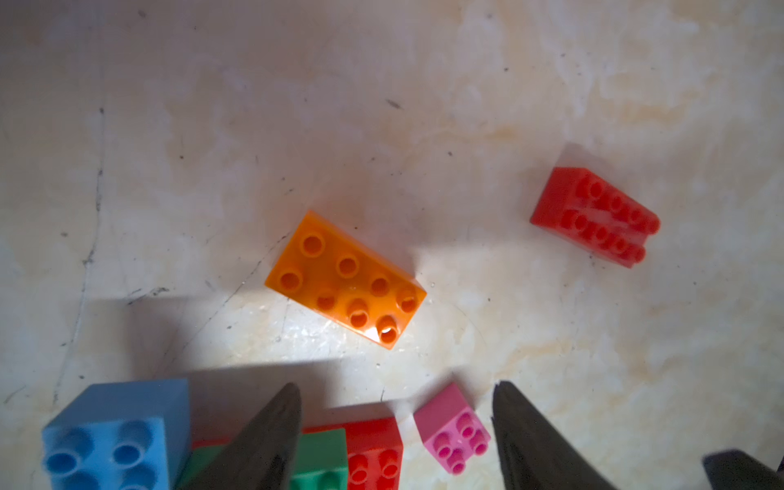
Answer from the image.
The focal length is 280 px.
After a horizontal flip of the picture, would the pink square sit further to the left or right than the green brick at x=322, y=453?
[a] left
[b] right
a
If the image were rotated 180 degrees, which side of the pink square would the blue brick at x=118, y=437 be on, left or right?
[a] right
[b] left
a
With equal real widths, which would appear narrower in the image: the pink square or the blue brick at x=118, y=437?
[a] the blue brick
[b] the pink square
b
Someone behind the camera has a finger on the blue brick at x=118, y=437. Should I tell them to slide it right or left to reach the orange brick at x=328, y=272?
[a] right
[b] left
a
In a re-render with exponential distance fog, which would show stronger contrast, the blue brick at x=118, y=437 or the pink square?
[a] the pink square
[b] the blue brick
b
